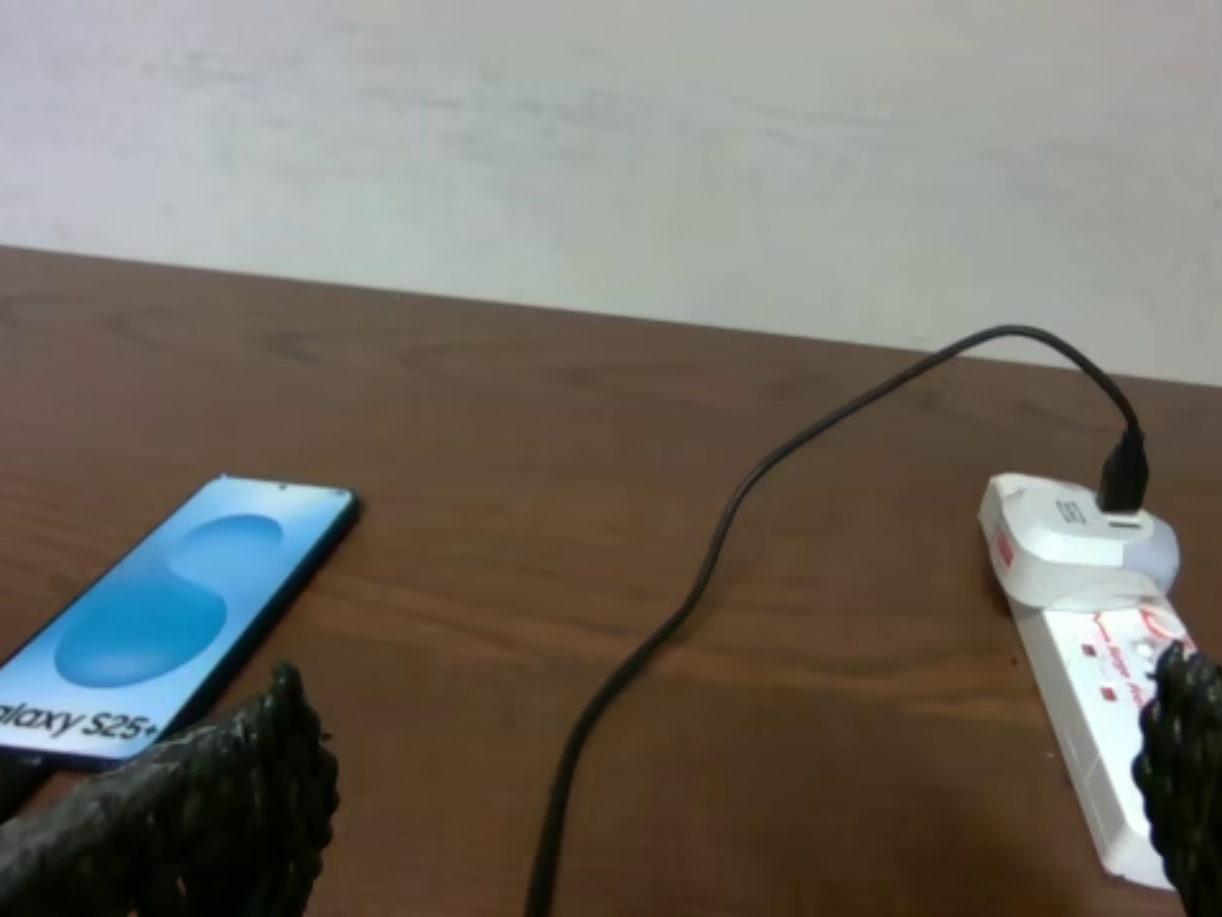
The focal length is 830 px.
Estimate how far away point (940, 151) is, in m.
0.54
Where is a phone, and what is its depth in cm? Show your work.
Pixel: (128, 663)
Edges: (25, 756), (328, 488)
Size in pixels = sqrt((328 - 25)**2 + (756 - 488)**2) = 405 px
Actual size ~ 15.2 cm
Distance from the camera = focal length * actual size / size in pixels = 830 * 15.2 / 405 = 31.2 cm
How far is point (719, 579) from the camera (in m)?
0.37
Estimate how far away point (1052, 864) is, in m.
0.26
